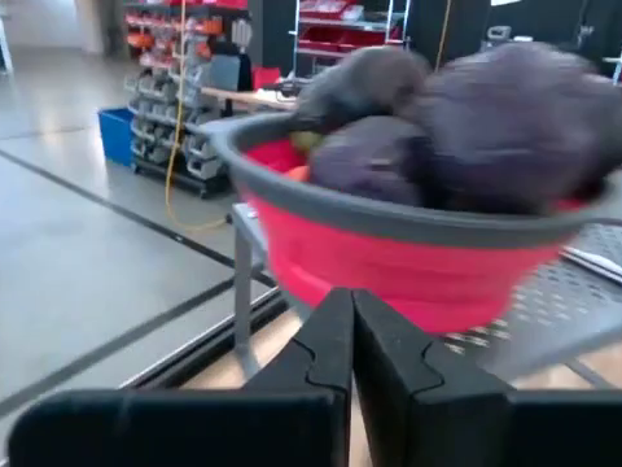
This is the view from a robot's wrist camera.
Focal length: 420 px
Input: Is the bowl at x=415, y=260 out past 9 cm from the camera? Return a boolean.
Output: true
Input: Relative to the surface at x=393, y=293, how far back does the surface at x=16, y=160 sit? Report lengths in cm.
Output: The surface at x=16, y=160 is 335.8 cm farther back.
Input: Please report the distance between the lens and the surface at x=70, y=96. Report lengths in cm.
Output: I'd estimate 519.2 cm.
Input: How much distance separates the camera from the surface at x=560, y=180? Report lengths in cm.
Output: I'd estimate 16.6 cm.
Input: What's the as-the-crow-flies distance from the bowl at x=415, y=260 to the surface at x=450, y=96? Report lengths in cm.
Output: Roughly 7.0 cm.
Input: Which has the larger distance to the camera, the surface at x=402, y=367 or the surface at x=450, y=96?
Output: The surface at x=450, y=96.
